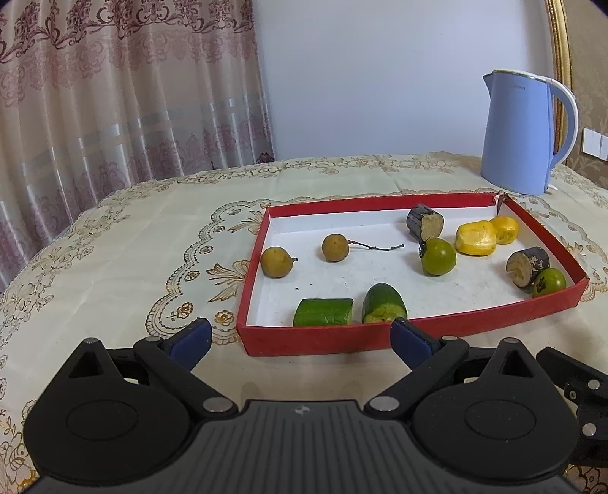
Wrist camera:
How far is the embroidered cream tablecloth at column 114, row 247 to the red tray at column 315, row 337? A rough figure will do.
359 mm.
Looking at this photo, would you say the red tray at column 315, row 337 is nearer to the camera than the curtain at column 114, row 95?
Yes.
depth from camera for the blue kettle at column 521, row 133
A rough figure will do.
367 mm.
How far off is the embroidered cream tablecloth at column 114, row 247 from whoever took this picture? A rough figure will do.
370 mm.
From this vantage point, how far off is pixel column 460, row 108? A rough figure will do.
919 mm.
